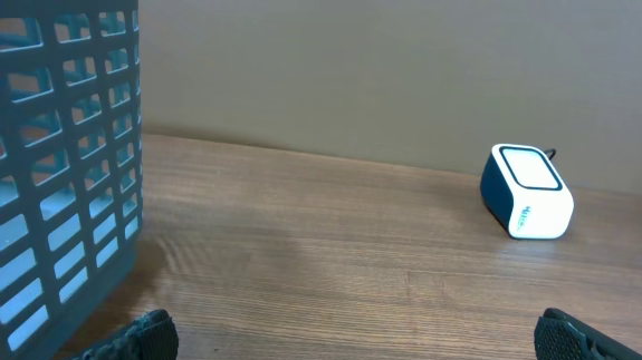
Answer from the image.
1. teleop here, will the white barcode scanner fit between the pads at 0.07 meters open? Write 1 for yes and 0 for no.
0
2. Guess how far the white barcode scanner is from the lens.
0.455 meters
